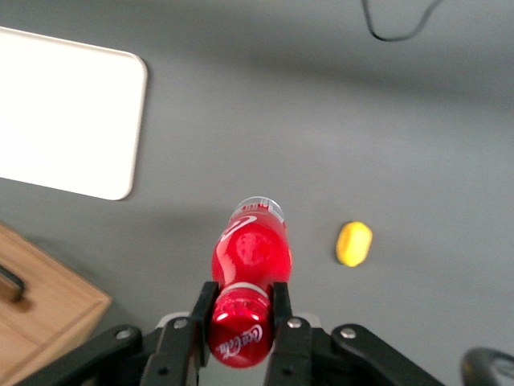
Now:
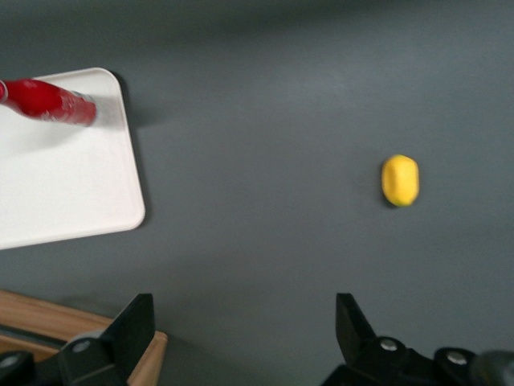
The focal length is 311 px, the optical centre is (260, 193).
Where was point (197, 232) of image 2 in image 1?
[167, 223]
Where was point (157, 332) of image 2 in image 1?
[104, 294]
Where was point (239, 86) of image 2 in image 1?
[248, 113]
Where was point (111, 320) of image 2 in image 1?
[67, 269]
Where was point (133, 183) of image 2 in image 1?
[128, 161]
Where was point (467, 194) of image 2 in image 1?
[406, 274]
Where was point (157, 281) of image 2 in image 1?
[119, 251]
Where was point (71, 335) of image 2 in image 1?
[28, 272]
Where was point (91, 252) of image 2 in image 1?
[70, 205]
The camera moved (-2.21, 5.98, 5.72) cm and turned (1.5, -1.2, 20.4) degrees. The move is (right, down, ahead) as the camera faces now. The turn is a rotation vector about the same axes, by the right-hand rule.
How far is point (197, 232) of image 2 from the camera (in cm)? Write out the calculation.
Same point in image 1: (167, 223)
Lens distortion: small
Corrected for the turn = (167, 223) rotated by (-1.5, 1.2, -20.4) degrees = (191, 260)
Parallax in y = 260 - 232 = 28 px
Pixels from centre = 260 - 193 = 67 px
Depth = (focal length × move down - pixels from centre × move ahead) / parallax = (311 × 5.98 - 67 × 5.72) / 28 = (1859.78 - 383.24) / 28 = 1476.54 / 28 = 52.7 cm
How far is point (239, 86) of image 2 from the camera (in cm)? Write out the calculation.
Same point in image 1: (248, 113)
Lens distortion: small
Corrected for the turn = (248, 113) rotated by (-1.5, 1.2, -20.4) degrees = (229, 130)
Parallax in y = 130 - 86 = 44 px
Pixels from centre = 130 - 193 = -63 px
Depth = (focal length × move down - pixels from centre × move ahead) / parallax = (311 × 5.98 - (-63) × 5.72) / 44 = (1859.78 - (-360.36)) / 44 = 2220.14 / 44 = 50.5 cm
